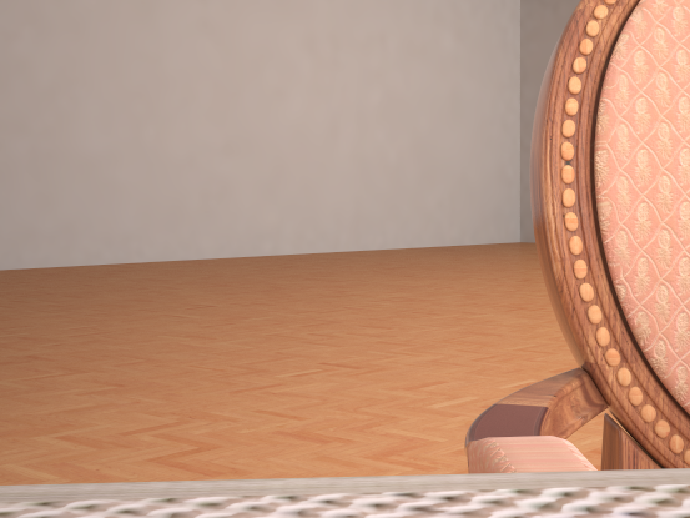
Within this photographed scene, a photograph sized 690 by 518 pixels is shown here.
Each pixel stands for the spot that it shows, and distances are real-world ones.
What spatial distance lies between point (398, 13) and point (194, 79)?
3835 millimetres

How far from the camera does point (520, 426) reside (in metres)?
0.58

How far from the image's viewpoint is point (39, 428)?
11.8 feet

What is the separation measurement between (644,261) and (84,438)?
3.01 meters

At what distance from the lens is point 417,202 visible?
16.0 metres

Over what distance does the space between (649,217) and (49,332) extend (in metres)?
5.78

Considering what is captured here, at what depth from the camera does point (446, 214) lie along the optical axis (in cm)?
1651

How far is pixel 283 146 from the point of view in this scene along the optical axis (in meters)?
14.1

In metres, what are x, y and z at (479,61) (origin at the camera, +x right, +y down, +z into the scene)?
(2.09, -3.07, 16.99)

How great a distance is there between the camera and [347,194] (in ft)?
49.1

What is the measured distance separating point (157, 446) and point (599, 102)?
282 centimetres

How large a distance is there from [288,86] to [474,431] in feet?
45.2

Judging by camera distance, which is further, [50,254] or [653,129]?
[50,254]

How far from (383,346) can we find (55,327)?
2.02m

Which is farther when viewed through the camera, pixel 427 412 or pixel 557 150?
pixel 427 412

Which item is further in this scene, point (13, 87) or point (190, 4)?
point (190, 4)

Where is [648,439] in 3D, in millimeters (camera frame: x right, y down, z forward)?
(184, 110, 666)

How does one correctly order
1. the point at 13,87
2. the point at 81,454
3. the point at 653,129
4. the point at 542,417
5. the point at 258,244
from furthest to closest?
the point at 258,244
the point at 13,87
the point at 81,454
the point at 653,129
the point at 542,417

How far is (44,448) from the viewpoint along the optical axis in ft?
10.9

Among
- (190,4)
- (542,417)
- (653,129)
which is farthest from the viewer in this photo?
(190,4)

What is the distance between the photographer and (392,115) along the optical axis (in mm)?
15573

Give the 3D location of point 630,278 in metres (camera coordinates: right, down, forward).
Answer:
(0.17, 0.01, 0.65)

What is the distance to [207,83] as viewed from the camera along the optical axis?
1320cm
